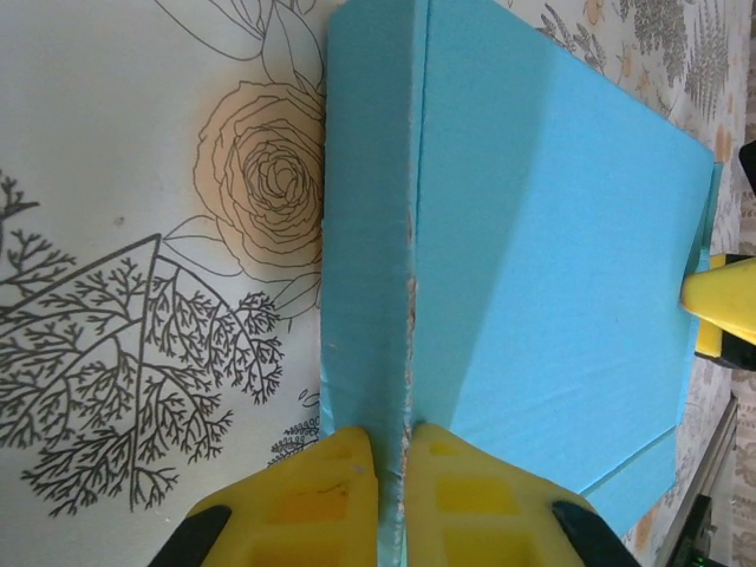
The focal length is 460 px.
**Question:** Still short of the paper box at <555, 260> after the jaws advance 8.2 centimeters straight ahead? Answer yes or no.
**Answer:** no

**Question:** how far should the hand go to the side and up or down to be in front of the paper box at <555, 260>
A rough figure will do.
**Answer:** right by 5 centimeters; up by 2 centimeters

